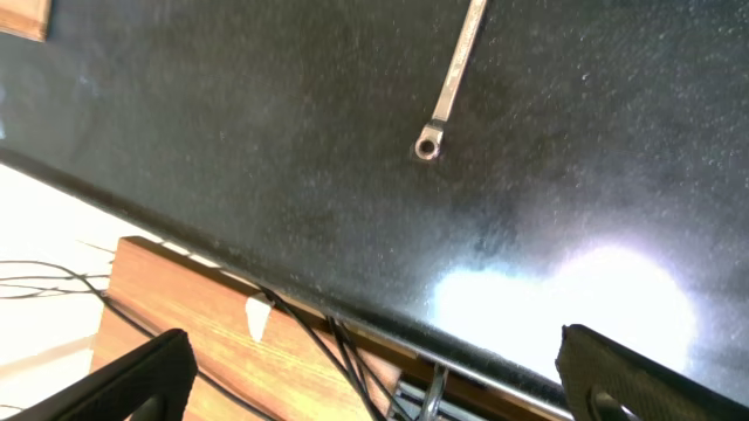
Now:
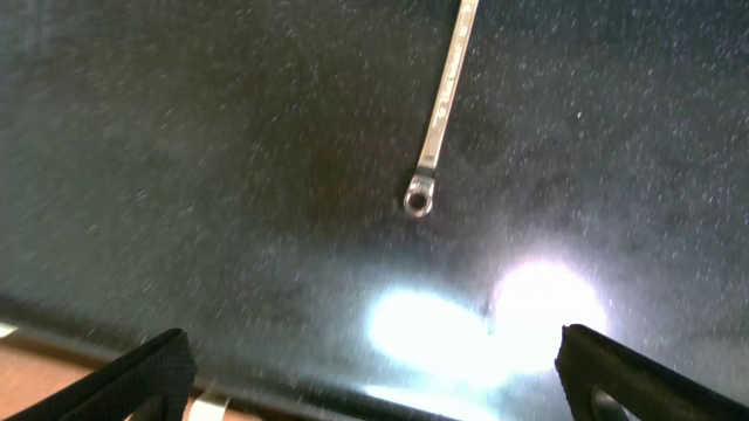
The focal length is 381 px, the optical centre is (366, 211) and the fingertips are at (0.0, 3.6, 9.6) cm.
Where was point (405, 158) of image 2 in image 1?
[423, 111]
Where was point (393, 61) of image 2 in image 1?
[421, 28]
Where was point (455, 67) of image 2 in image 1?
[470, 32]
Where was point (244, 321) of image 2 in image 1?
[287, 237]
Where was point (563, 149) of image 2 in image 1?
[565, 108]
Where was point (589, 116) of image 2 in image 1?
[593, 78]
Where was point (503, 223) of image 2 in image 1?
[503, 172]
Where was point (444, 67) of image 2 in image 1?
[461, 33]
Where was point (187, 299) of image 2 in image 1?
[249, 217]
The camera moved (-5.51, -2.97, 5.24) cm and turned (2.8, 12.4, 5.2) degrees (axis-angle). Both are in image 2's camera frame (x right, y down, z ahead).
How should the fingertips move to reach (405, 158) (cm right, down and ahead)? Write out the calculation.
Same point in image 1: (423, 111)
Lens distortion: small
Corrected for the turn = (423, 111) rotated by (-2.8, -12.4, -5.2) degrees = (332, 130)
Disparity in x = 332 - 405 = -73 px
Pixels from centre = 332 - 366 = -34 px
Depth = (focal length · move right - pixels from centre · move ahead) / disparity = (381 · (-5.51) - (-34) · 5.24) / (-73) = (-2099.31 - (-178.16)) / (-73) = -1921.15 / (-73) = 26.3 cm
Right of the camera = (x - centre x) · depth / focal length = (405 - 366) · 26.3 / 381 = 2.7 cm
Down from the camera = (y - centre y) · depth / focal length = (158 - 211) · 26.3 / 381 = -3.7 cm
Offset = (right, down, depth) - fingertips = (2.7, -3.7, 26.3) - (0.0, 3.6, 9.6) = (2.7, -7.3, 16.7) cm
Between the fingers? no
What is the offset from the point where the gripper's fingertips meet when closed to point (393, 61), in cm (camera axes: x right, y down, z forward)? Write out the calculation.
Same point in image 1: (421, 28)
Lens distortion: small
Corrected for the turn = (421, 28) rotated by (-2.8, -12.4, -5.2) degrees = (322, 51)
Disparity in x = 322 - 393 = -71 px
Pixels from centre = 322 - 366 = -44 px
Depth = (focal length · move right - pixels from centre · move ahead) / disparity = (381 · (-5.51) - (-44) · 5.24) / (-71) = (-2099.31 - (-230.56)) / (-71) = -1868.75 / (-71) = 26.3 cm
Right of the camera = (x - centre x) · depth / focal length = (393 - 366) · 26.3 / 381 = 1.9 cm
Down from the camera = (y - centre y) · depth / focal length = (61 - 211) · 26.3 / 381 = -10.4 cm
Offset = (right, down, depth) - fingertips = (1.9, -10.4, 26.3) - (0.0, 3.6, 9.6) = (1.9, -14.0, 16.7) cm
Between the fingers? no
